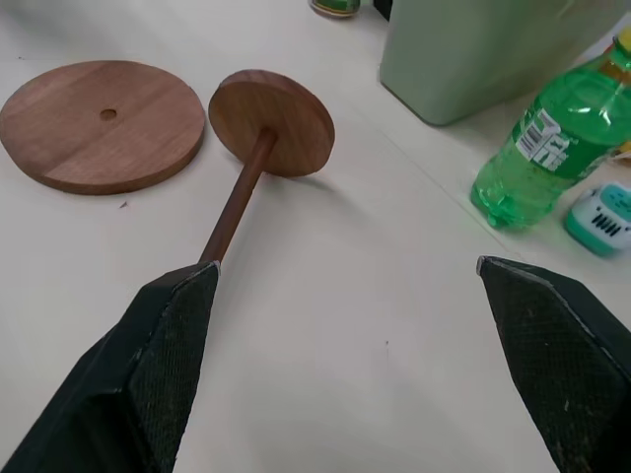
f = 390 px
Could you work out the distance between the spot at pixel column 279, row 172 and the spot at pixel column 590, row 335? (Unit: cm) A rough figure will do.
about 26 cm
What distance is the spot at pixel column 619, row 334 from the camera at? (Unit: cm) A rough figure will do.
about 6 cm
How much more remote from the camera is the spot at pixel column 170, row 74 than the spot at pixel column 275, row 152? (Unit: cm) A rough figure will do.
about 5 cm
